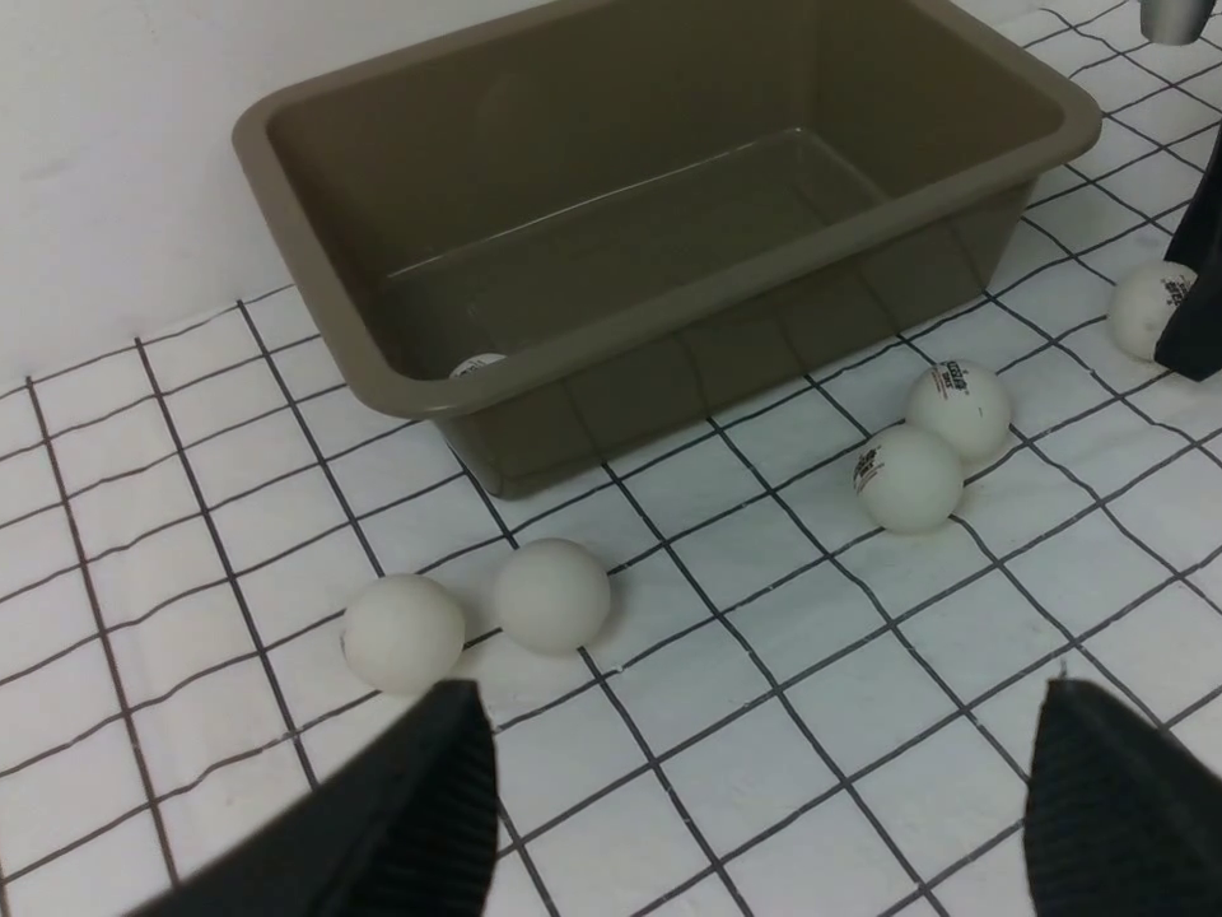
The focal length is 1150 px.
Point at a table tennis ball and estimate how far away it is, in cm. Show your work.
Position in the image: (554, 594)
Endpoints: (499, 570), (603, 622)
Span in pixels = sqrt((603 - 499)^2 + (622 - 570)^2) = 116 px
True span ≈ 3.9 cm
Depth = focal length * true span / span in pixels = 1150 * 3.9 / 116 = 38.7 cm
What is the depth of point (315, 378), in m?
0.504
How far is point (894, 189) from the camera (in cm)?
54.5
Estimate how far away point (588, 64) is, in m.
0.526
